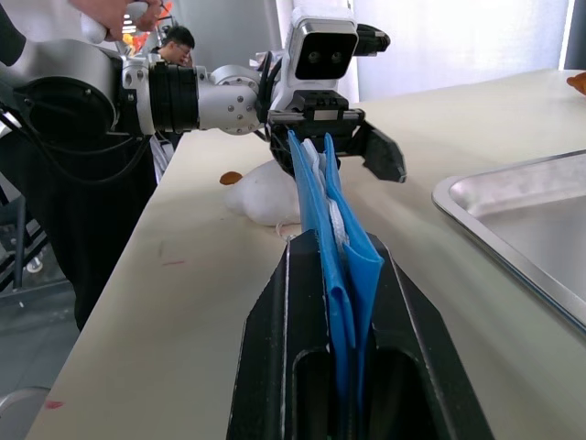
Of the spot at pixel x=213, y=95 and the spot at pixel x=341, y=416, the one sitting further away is the spot at pixel x=213, y=95.
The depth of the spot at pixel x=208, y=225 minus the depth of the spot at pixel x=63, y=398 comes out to 0.148 m.
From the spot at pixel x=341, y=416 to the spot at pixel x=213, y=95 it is 0.297 m.
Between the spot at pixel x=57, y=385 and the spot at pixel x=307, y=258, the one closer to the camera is the spot at pixel x=307, y=258.
